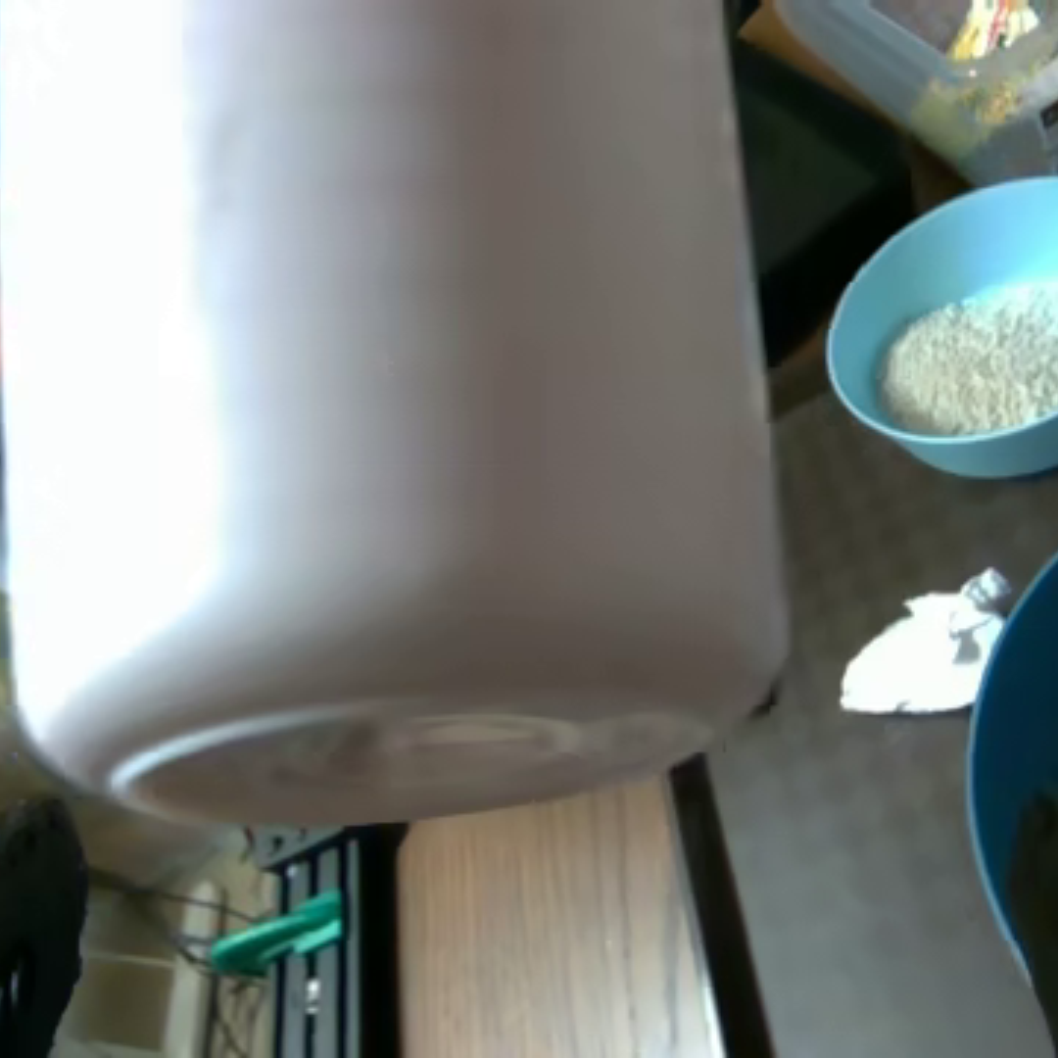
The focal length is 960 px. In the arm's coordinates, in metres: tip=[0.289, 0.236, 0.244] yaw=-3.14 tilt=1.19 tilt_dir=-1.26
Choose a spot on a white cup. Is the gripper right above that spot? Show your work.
White cup: pixel (389, 383)
Spot straight below the gripper: below the picture
Gap right in the picture ~ 0.026 m
Gap up in the picture ~ 0.012 m
Picture right, in the arm's axes = (cos(yaw), sin(yaw)) = (cos(-3.14), sin(-3.14)) = (-1.000, -0.002)
Picture up, in the arm's axes = (-sin(yaw), cos(yaw)) = (0.002, -1.000)
Move = gap right * picture right + gap up * picture up = 0.026 * (-1.000, -0.002) + 0.012 * (0.002, -1.000) = (-0.026, -0.012) m
New position = tip + move = (0.289, 0.236) + (-0.026, -0.012) = (0.263, 0.224) m
Distance to move = sqrt((-0.026)**2 + (-0.012)**2) = 0.029 m
Lined up (within 0.02 m)? 0.029 >= 0.02, so no
